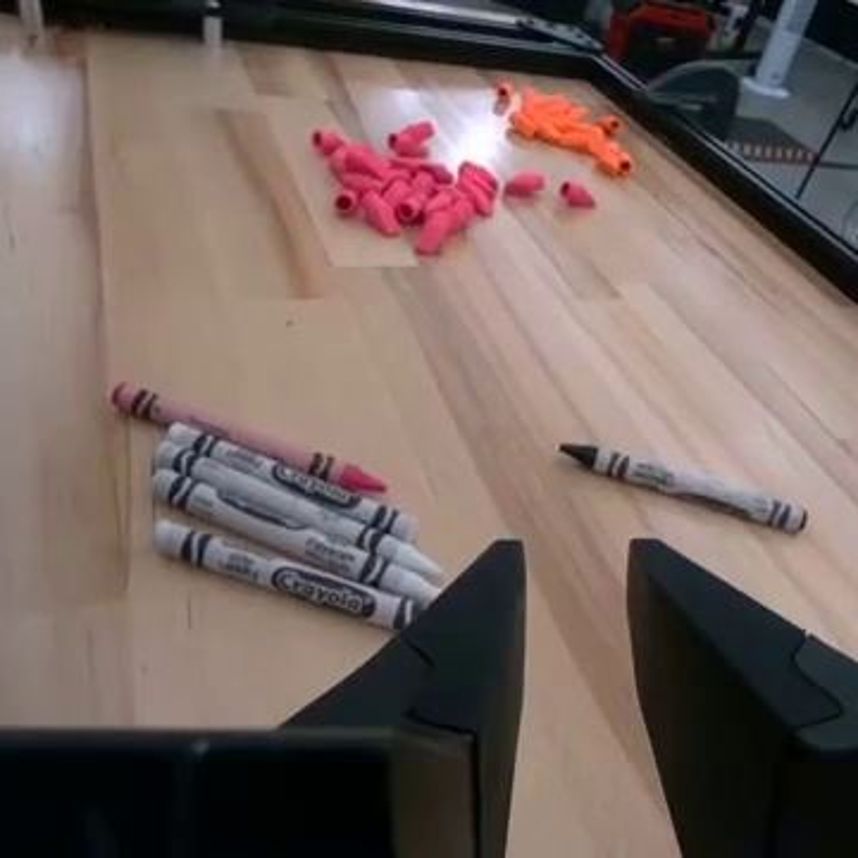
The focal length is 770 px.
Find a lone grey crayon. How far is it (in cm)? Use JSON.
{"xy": [680, 487], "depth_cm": 27.5}
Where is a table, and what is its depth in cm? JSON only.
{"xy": [754, 334], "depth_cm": 38.6}
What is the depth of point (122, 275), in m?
0.302
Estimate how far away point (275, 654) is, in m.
0.194
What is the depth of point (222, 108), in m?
0.451
